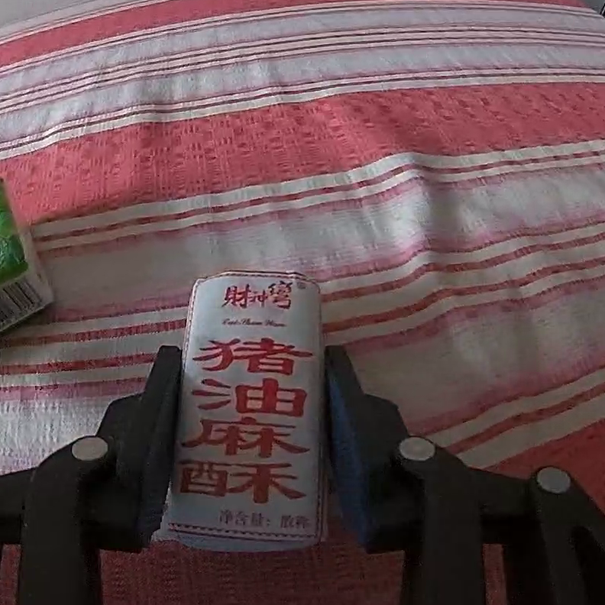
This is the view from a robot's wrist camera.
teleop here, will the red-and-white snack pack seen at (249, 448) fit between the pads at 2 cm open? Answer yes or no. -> no
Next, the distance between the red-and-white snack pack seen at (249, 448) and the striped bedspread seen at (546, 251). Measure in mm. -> They're about 119 mm apart.
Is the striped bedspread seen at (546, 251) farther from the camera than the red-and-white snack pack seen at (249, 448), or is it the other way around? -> Probably the striped bedspread.
